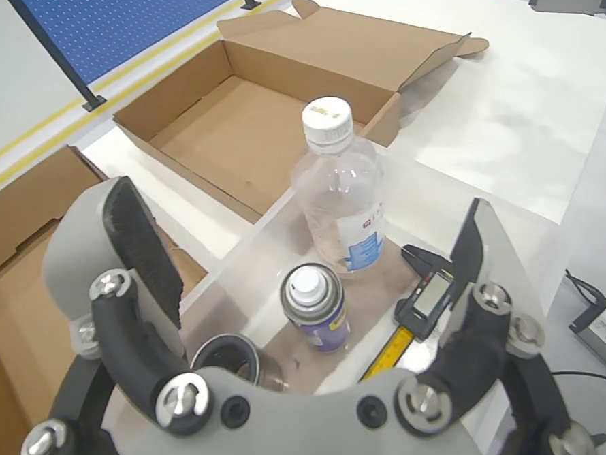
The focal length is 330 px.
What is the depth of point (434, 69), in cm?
45.7
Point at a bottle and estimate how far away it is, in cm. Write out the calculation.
Pixel: (335, 178)
Edge pixels: (298, 199), (379, 168)
Span in the image = sqrt((379 - 298)**2 + (199 - 168)**2) = 87 px
Physical span ~ 6.2 cm
Depth = focal length * physical span / span in the image = 330 * 6.2 / 87 = 23.5 cm
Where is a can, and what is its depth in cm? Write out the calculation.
Pixel: (311, 291)
Edge pixels: (284, 312), (344, 303)
Span in the image = sqrt((344 - 284)**2 + (312 - 303)**2) = 61 px
Physical span ~ 4.0 cm
Depth = focal length * physical span / span in the image = 330 * 4.0 / 61 = 21.6 cm
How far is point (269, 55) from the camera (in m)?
0.48
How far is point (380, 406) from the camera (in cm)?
6.0
